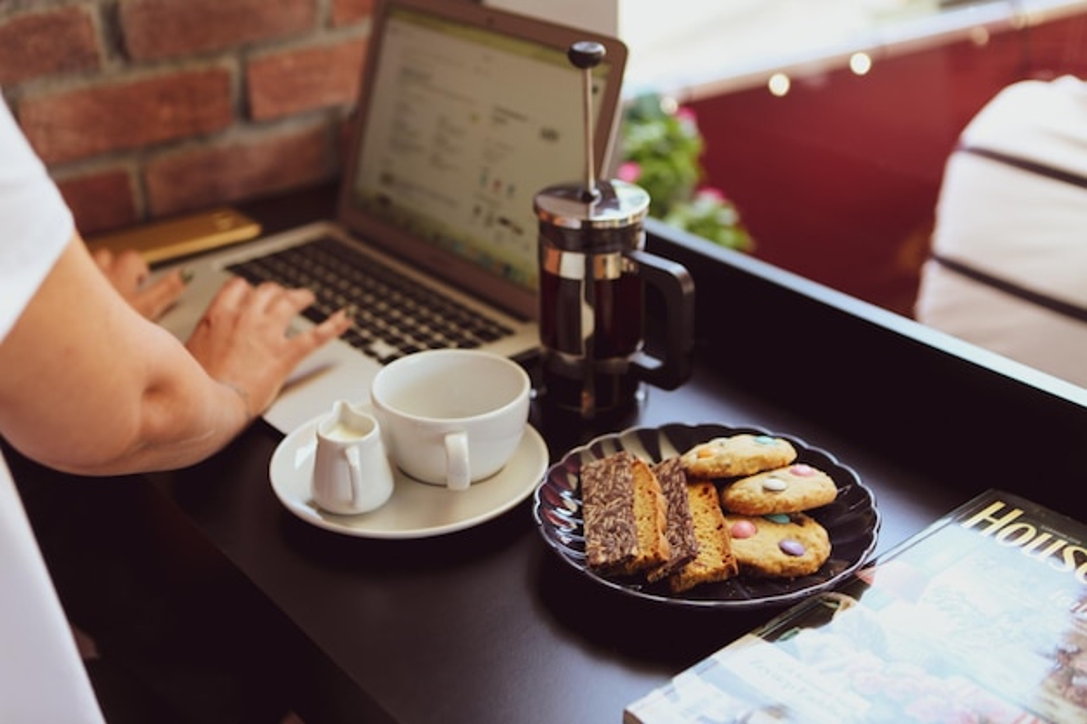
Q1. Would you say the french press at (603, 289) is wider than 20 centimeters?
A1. no

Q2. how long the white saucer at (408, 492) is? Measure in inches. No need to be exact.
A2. 7 inches

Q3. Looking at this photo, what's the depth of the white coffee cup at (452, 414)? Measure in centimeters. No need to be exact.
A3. 126 centimeters

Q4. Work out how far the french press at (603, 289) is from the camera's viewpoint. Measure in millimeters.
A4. 1276 millimeters

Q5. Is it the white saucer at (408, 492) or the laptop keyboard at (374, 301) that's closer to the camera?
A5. the white saucer

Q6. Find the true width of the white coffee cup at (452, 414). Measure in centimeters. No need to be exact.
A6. 10 centimeters

